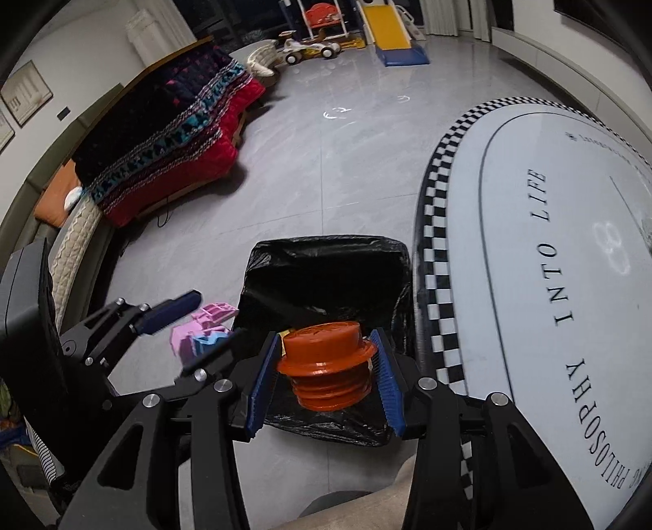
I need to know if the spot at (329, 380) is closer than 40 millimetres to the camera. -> No.
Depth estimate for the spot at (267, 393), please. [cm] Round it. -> Roughly 8 centimetres.
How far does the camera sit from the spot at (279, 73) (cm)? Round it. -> Roughly 178 centimetres.
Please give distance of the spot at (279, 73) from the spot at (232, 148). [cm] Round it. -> Roughly 162 centimetres.
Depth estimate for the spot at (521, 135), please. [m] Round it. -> Roughly 0.23 metres.
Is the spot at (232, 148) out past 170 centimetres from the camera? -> No.
